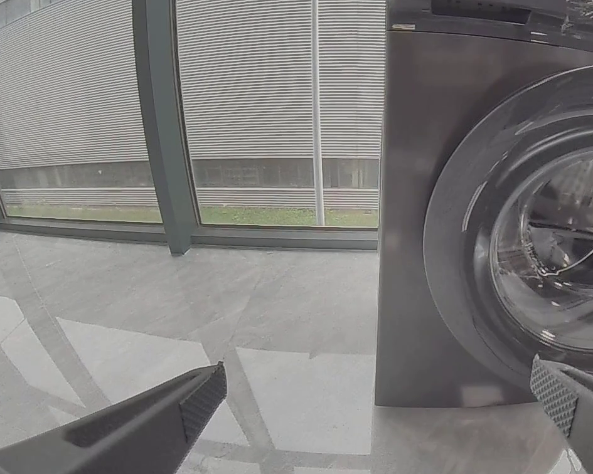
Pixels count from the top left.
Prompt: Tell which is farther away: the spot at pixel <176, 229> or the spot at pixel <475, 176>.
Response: The spot at pixel <176, 229>.

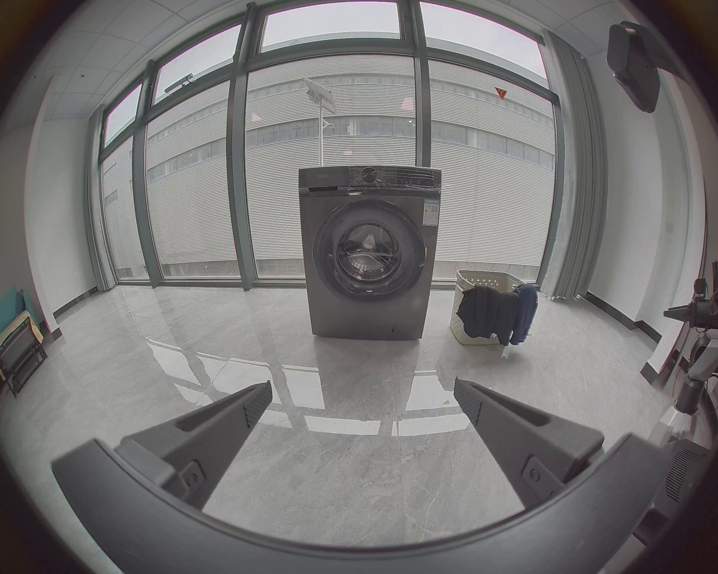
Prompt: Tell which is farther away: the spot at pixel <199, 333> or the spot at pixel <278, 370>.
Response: The spot at pixel <199, 333>.

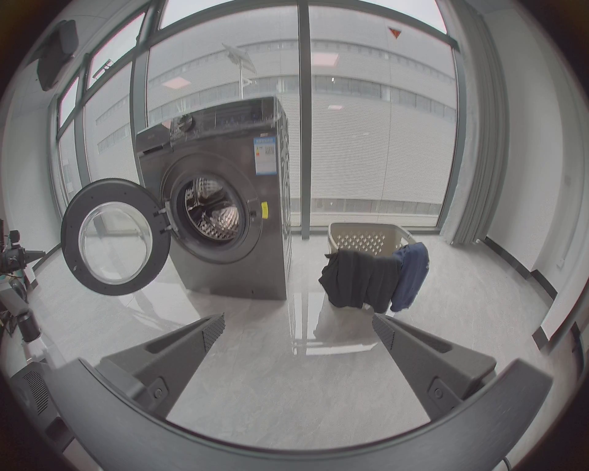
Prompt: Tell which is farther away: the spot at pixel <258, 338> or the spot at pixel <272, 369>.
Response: The spot at pixel <258, 338>.

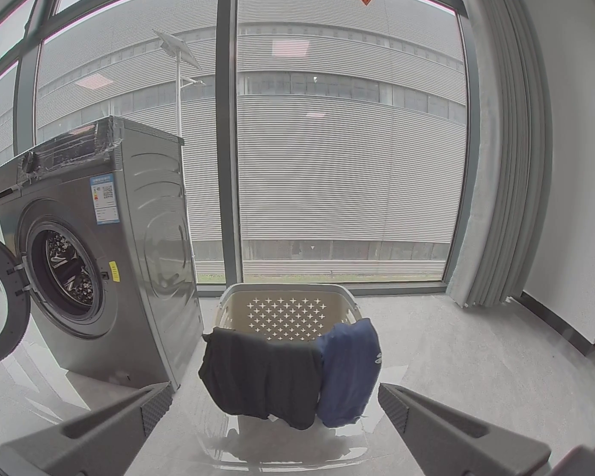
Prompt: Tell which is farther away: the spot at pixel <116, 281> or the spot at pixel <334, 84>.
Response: The spot at pixel <334, 84>.

